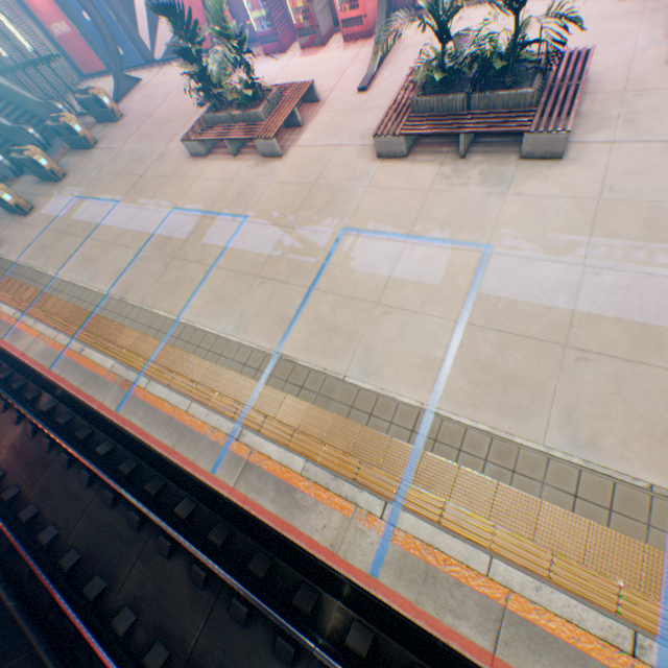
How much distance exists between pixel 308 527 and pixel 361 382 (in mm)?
2305

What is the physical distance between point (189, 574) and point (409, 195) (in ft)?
28.8

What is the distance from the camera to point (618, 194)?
5.77m

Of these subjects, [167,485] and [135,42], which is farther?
[135,42]

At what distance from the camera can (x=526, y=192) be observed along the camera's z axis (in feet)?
21.0

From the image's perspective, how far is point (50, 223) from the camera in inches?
496

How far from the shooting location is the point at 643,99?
258 inches

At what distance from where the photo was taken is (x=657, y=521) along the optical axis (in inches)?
147

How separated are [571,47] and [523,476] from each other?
392 inches

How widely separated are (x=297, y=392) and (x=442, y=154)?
6238mm

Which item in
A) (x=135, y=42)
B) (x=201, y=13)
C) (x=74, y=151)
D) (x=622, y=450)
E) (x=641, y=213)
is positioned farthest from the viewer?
(x=135, y=42)

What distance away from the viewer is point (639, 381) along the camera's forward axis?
4.39m

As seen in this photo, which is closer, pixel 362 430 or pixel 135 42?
pixel 362 430

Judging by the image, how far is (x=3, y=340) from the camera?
984 cm

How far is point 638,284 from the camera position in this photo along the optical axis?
4969 millimetres

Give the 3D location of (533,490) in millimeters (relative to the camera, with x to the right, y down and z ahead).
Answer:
(2529, 1975, 4227)

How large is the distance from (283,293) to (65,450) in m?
7.25

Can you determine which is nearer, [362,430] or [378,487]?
[378,487]

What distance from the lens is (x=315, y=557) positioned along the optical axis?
5344mm

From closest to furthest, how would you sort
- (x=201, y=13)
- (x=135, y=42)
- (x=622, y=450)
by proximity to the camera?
1. (x=622, y=450)
2. (x=201, y=13)
3. (x=135, y=42)

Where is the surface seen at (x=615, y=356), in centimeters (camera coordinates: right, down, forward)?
(389, 31, 462)

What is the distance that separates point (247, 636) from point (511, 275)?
7.46m

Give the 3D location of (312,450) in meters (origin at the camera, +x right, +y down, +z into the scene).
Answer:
(-0.34, 1.86, 5.34)
